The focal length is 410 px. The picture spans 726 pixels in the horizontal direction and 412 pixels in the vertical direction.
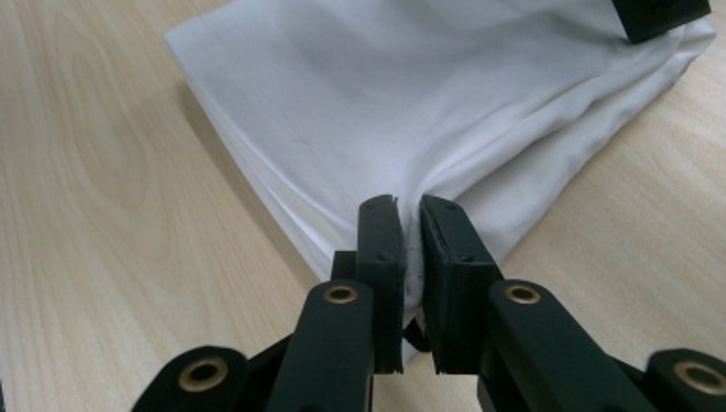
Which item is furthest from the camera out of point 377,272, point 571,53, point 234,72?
point 234,72

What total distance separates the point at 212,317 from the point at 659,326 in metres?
0.146

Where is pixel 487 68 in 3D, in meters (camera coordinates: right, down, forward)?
(0.054, -0.059, 0.173)

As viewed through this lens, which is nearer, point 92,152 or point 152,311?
point 152,311

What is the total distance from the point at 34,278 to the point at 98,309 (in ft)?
0.113

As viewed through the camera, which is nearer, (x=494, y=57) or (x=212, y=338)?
(x=212, y=338)

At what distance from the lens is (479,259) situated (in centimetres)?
7.5

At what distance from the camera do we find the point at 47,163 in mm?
190

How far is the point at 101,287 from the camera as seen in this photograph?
0.153 metres

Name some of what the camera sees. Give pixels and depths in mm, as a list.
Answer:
- cloth [393, 90]: 177 mm

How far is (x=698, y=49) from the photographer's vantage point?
0.578ft

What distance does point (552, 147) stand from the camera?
0.508 ft

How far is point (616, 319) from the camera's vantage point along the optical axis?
0.419 feet

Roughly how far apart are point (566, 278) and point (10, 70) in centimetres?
30.2

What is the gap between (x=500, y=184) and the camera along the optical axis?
144mm

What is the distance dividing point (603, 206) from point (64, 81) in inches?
10.56

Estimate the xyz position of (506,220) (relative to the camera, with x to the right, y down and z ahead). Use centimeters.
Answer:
(4.7, 0.5, 13.3)

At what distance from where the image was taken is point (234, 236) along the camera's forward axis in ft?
0.517
